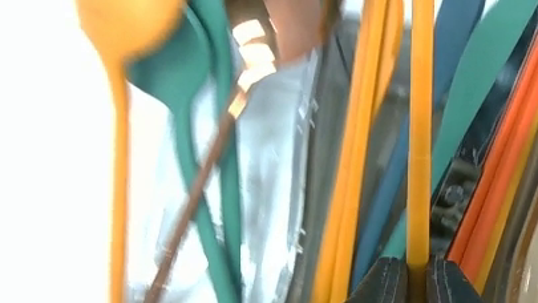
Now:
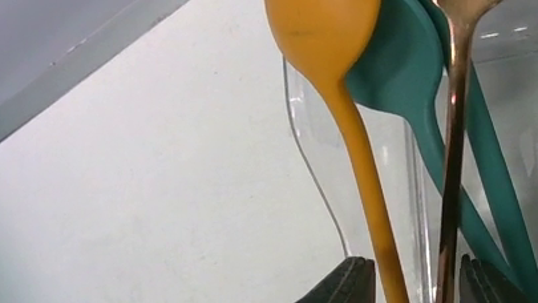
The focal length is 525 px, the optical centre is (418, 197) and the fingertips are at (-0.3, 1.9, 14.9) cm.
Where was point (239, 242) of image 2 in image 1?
out of view
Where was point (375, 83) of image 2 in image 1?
[149, 69]
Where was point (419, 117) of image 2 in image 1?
[179, 109]
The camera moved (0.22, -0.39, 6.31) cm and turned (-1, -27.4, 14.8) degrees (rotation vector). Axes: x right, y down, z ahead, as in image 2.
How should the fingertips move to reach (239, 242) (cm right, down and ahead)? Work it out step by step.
In image 1: out of view, so can't triangulate
Depth ≈ 23.2 cm
Right of the camera = (x − centre x) × depth ÷ focal length = (239 − 418) × 23.2 ÷ 525 = -7.9 cm
Down from the camera = (y − centre y) × depth ÷ focal length = (242 − 197) × 23.2 ÷ 525 = 2.0 cm
From the fingertips = (right, down, depth) − fingertips = (-7.9, 2.0, 23.2) − (-0.3, 1.9, 14.9) = (-7.6, 0.1, 8.3) cm
If I closed now, would that point be between the fingertips? no
